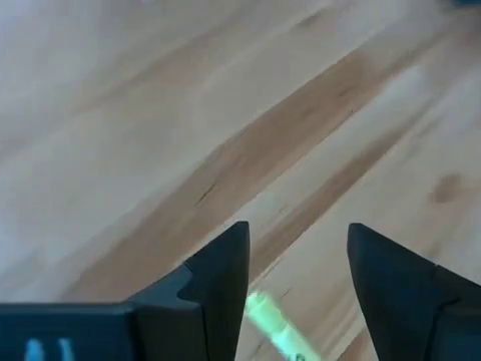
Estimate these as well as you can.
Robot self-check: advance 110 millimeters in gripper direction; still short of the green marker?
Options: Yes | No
No
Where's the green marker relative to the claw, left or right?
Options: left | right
left
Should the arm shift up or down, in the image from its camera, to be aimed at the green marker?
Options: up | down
down
